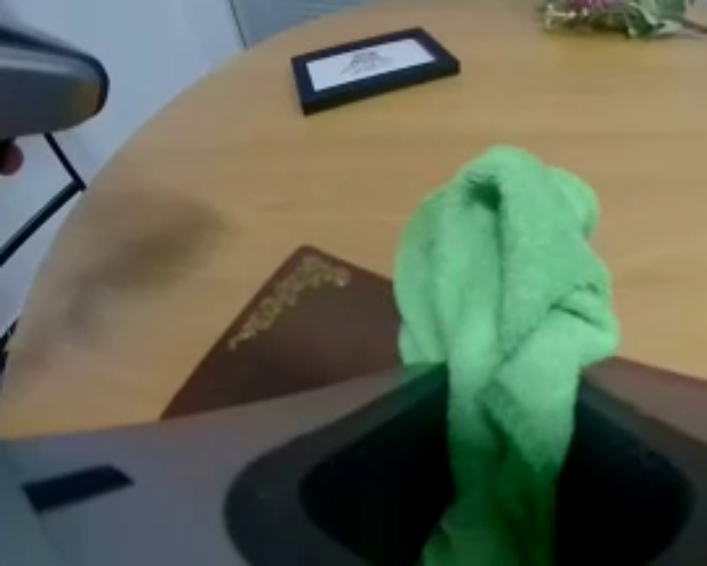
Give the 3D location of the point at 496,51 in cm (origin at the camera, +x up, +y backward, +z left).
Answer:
(24.4, -35.1, -13.8)

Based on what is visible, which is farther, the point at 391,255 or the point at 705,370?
the point at 391,255

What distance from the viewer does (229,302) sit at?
0.24 m

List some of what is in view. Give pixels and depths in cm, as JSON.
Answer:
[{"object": "cloth", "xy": [501, 284], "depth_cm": 9.5}]

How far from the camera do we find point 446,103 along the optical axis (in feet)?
1.01

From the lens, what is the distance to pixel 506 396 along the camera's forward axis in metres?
0.09

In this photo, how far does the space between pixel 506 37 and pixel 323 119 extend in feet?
0.79

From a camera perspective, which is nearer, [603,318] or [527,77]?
[603,318]

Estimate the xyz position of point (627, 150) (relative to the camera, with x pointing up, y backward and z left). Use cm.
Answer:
(8.9, -22.5, -19.2)

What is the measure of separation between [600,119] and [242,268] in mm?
284

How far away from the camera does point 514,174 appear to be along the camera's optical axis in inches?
3.73

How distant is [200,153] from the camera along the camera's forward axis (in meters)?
0.35

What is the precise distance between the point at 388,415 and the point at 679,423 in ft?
0.19

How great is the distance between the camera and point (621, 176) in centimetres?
21.4

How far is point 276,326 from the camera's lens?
16.8cm

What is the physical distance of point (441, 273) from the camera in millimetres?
106

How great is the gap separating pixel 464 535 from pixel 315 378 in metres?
0.07

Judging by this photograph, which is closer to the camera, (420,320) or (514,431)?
(514,431)
